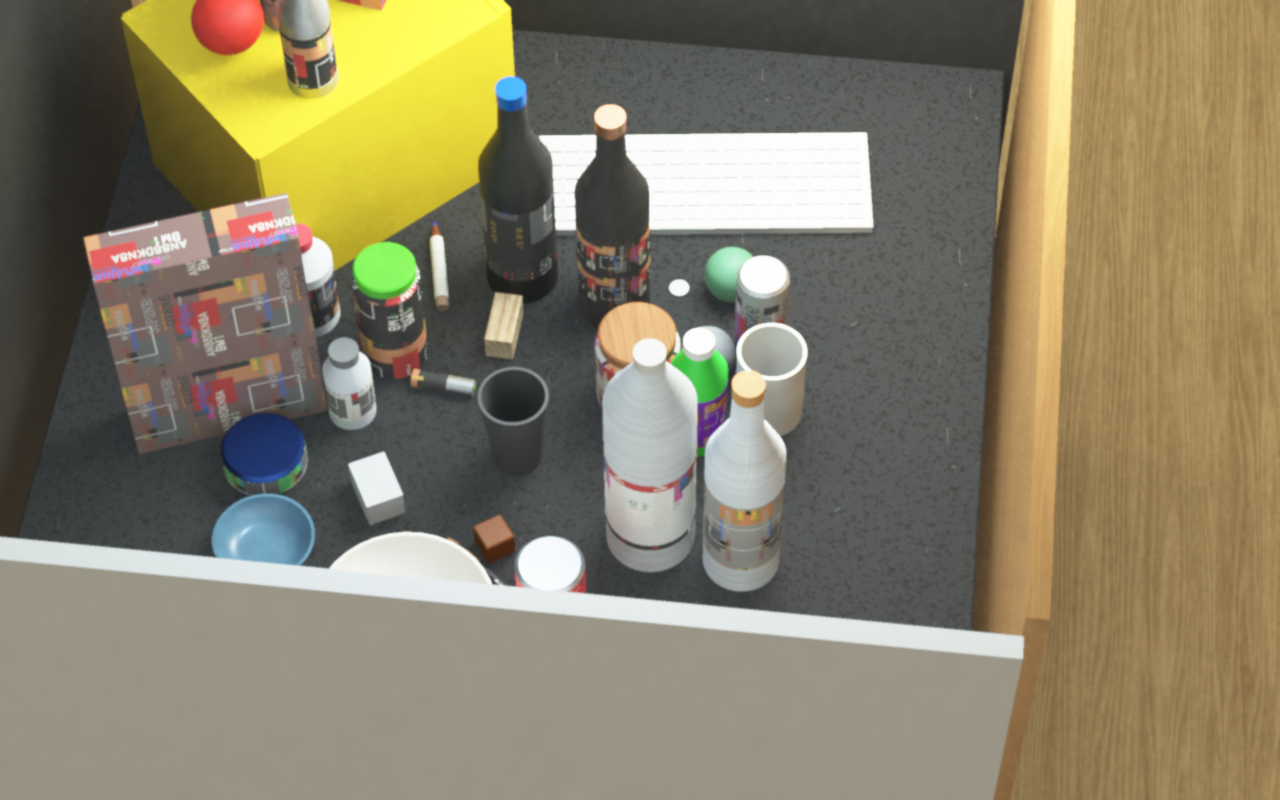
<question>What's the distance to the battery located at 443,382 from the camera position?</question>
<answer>2.96 metres</answer>
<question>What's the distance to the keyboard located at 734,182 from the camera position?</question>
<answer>3.11 metres</answer>
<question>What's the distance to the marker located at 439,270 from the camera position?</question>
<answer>3.04 metres</answer>
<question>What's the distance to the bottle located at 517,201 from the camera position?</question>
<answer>2.89 metres</answer>
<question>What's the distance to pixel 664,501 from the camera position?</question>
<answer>2.74 metres</answer>
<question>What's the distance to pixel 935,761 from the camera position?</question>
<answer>2.37 metres</answer>
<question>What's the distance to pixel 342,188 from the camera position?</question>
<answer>2.97 metres</answer>
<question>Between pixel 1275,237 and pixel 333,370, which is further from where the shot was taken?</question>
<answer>pixel 1275,237</answer>
